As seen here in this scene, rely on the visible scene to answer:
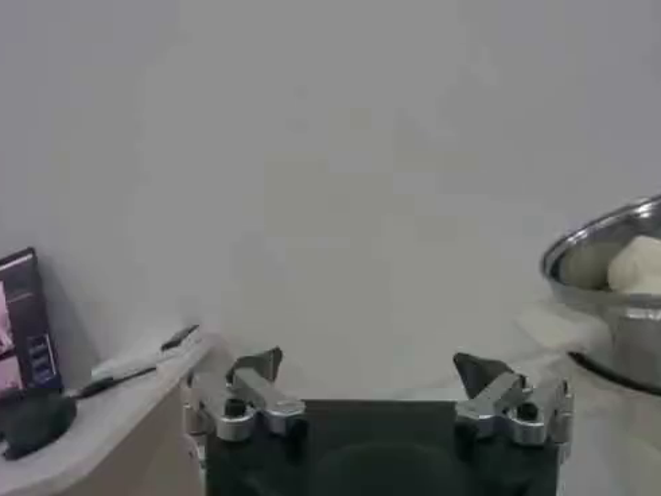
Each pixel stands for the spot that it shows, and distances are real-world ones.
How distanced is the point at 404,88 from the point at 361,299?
331mm

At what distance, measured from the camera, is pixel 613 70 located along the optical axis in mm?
590

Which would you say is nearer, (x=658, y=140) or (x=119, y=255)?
(x=658, y=140)

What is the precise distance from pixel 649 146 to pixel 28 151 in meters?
0.975

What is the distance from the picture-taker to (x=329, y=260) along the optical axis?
715 mm

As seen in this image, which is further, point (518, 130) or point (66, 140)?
point (66, 140)

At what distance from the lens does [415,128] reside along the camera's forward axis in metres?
0.657

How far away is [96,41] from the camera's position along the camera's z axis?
2.367 feet

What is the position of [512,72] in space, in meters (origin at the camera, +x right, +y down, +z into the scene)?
(0.259, -0.249, 0.618)

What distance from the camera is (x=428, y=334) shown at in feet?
2.321

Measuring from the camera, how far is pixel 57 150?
764 millimetres

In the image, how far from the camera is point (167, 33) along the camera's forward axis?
2.294ft

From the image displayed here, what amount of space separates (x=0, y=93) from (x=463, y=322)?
85.6 cm

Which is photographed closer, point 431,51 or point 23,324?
point 431,51

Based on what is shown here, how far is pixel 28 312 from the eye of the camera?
764mm

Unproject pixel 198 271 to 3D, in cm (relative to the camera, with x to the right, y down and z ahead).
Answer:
(-22.1, 4.0, 75.5)

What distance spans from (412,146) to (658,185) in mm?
351

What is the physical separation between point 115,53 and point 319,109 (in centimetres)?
34.6

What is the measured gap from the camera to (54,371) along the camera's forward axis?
0.740m

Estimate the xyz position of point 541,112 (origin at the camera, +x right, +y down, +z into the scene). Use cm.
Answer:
(30.2, -19.3, 62.0)

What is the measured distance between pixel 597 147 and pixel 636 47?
135 millimetres
